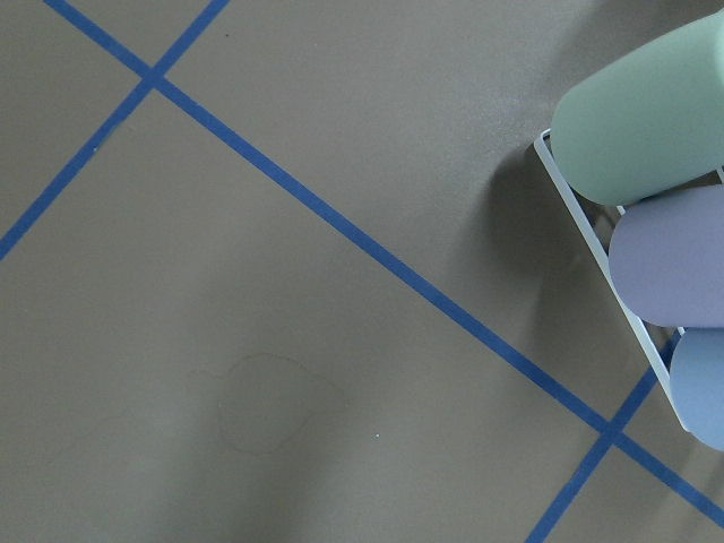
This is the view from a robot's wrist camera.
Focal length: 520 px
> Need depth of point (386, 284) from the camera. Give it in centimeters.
~35.2 centimeters
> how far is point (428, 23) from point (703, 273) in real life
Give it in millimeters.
~244 millimeters
